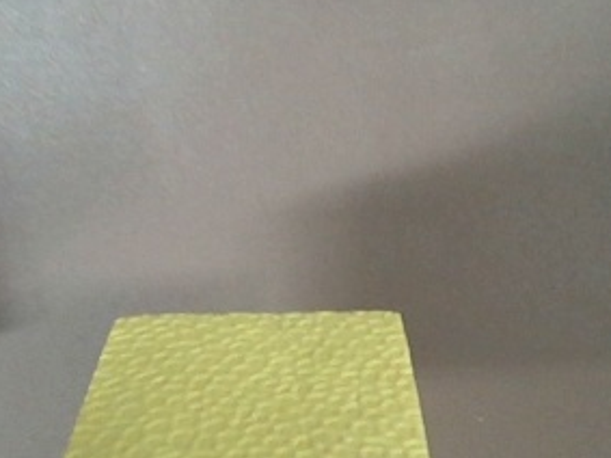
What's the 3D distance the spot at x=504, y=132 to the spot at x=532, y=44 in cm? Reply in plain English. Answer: That's roughly 2.7 cm.
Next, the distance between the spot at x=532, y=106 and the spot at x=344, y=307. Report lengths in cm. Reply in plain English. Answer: Best guess: 8.5 cm.
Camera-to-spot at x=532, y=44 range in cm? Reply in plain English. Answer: Looks like 24.5 cm.
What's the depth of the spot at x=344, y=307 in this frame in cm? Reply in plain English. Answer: Its depth is about 27.1 cm.
